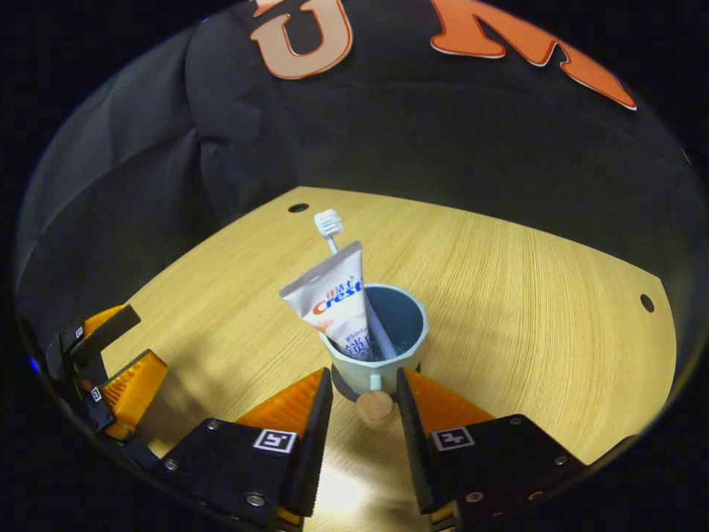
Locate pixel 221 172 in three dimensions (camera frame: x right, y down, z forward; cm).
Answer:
(-38.8, -31.3, 56.5)

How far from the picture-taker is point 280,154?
1.864 feet

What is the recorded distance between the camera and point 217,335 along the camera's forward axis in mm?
291

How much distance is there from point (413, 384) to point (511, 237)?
1.407ft

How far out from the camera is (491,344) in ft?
0.77

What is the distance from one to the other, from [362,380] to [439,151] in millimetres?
427

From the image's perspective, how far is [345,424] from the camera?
18.3 centimetres

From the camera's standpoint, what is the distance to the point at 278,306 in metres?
0.33

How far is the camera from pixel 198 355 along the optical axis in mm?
262

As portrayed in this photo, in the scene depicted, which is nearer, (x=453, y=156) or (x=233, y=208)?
(x=453, y=156)

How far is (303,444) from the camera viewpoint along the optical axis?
0.06 m

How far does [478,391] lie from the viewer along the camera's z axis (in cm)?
19.1

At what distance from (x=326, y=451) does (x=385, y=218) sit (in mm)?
468

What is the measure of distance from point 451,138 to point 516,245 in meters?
0.26

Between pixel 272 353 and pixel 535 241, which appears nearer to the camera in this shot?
pixel 272 353

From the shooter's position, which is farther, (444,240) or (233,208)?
(233,208)

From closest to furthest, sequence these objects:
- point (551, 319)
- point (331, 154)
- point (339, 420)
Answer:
1. point (339, 420)
2. point (551, 319)
3. point (331, 154)

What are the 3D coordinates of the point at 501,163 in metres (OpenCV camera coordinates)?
(0.252, -0.205, 0.318)

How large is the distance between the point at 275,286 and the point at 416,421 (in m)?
0.33

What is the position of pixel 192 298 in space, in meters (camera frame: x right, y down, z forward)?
(-0.301, 0.066, 0.361)

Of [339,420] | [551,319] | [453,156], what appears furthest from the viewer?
[453,156]

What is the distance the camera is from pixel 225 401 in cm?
20.6

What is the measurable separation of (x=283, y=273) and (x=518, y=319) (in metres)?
0.37
